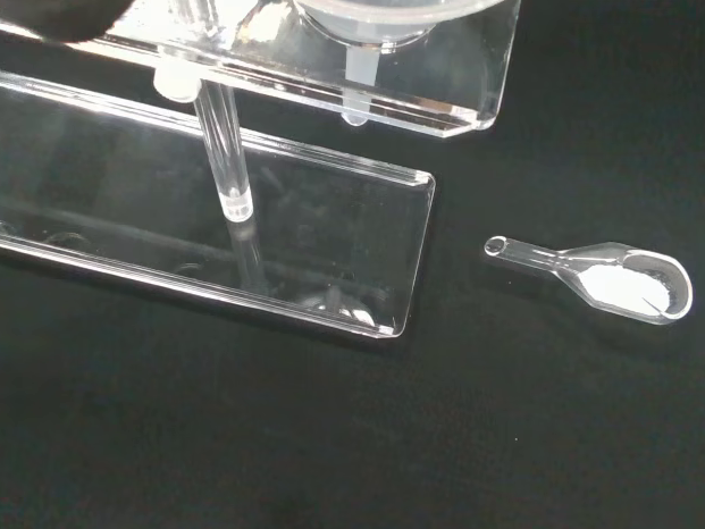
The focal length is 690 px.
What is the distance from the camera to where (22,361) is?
336 mm

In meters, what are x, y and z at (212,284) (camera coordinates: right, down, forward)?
(-0.071, 0.010, 0.355)

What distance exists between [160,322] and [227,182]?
8.0 cm

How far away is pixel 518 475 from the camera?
33.2 cm

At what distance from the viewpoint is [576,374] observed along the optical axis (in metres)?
0.35

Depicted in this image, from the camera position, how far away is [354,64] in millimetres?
193

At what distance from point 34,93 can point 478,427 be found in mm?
299

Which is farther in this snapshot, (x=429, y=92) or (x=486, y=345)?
(x=486, y=345)

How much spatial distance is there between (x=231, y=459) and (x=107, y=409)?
0.208 feet

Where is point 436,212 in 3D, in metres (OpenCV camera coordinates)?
(0.046, -0.028, 0.379)

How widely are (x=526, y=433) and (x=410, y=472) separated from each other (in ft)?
0.20

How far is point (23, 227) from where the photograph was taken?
36.0cm

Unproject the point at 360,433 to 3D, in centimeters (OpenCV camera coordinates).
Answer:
(0.4, 8.1, 33.4)

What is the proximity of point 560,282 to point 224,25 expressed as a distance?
23.9 cm

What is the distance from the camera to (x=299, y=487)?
32.3 cm

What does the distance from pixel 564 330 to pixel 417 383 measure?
83 mm

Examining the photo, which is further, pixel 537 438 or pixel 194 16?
pixel 537 438

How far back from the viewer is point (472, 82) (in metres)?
0.19

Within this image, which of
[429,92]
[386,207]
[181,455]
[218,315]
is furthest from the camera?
[386,207]

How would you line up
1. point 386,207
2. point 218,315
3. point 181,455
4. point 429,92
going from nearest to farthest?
point 429,92
point 181,455
point 218,315
point 386,207

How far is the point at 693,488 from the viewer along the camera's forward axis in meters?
0.34

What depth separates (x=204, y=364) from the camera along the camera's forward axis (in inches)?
13.42

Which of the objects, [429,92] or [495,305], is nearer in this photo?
[429,92]
